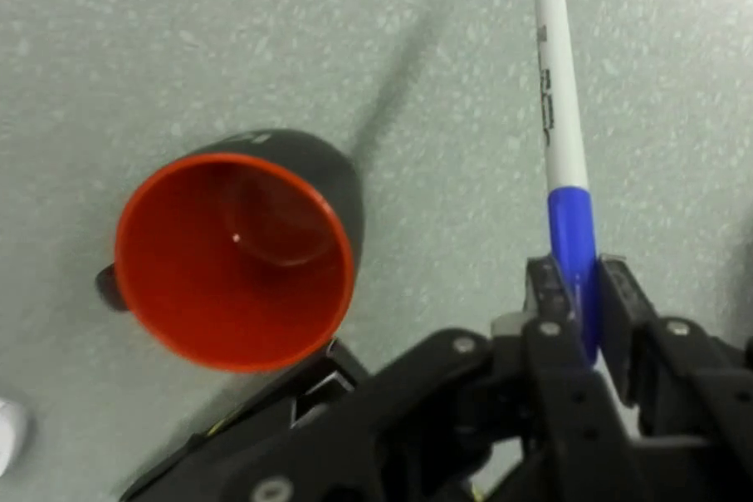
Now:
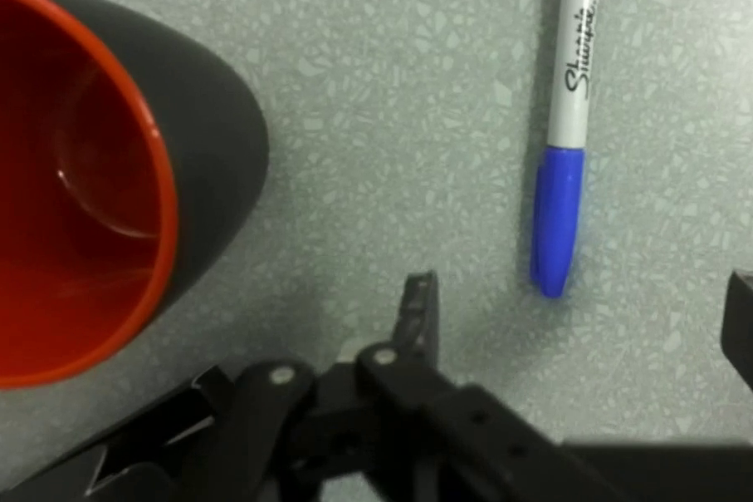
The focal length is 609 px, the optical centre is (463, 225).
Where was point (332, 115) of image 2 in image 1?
[401, 167]
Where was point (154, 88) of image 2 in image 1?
[332, 198]
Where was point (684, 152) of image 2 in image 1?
[636, 168]
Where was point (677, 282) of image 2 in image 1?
[639, 251]
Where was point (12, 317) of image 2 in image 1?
[243, 326]
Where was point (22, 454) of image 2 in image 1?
[209, 410]
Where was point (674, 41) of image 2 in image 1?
[623, 98]
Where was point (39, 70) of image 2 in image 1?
[218, 168]
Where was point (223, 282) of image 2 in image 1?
hidden
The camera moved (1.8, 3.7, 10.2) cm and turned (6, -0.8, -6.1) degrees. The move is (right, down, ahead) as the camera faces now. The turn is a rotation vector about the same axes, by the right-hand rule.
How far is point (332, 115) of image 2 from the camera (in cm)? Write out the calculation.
Match in image 1: (401, 167)
Lens distortion: small
With the camera's turn undone = (401, 167) rotated by (-6, 0.8, 6.1) degrees = (413, 225)
Shift in y = 225 - 115 = 110 px
Pixels from centre = 225 - 225 = 0 px
Depth = (focal length · move down - pixels from centre · move ahead) / shift = (609 · 3.7 - 0 · 10.2) / 110 = (2253.3 - 0) / 110 = 2253.3 / 110 = 20.5 cm
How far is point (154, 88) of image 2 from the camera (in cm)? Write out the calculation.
Match in image 1: (332, 198)
Lens distortion: small
With the camera's turn undone = (332, 198) rotated by (-6, 0.8, 6.1) degrees = (341, 248)
Shift in x = 341 - 154 = 187 px
Pixels from centre = 341 - 463 = -122 px
Depth = (focal length · move right - pixels from centre · move ahead) / shift = (609 · 1.8 - (-122) · 10.2) / 187 = (1096.2 - (-1244.4)) / 187 = 2340.6 / 187 = 12.5 cm
